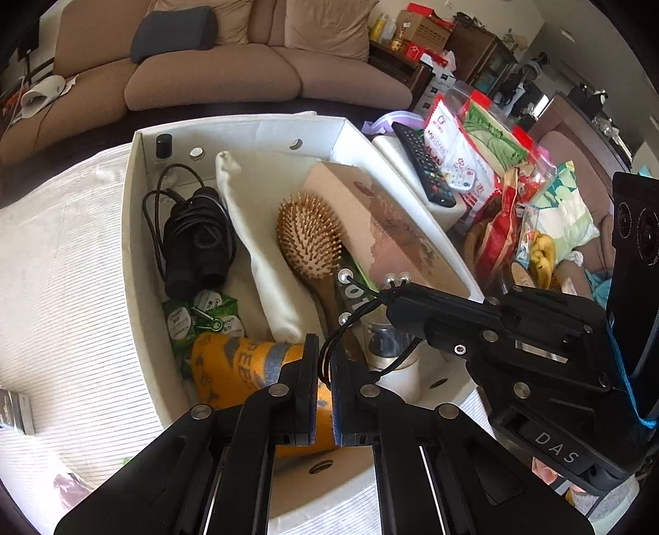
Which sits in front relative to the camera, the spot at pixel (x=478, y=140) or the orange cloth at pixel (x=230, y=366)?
the orange cloth at pixel (x=230, y=366)
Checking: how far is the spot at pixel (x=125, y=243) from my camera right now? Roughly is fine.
6 inches
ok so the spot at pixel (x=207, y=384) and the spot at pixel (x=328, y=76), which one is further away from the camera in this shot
the spot at pixel (x=328, y=76)
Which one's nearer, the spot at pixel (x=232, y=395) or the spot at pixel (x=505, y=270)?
the spot at pixel (x=232, y=395)
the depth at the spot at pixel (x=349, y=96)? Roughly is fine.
35 inches
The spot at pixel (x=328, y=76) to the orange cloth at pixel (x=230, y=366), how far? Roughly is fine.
42 inches
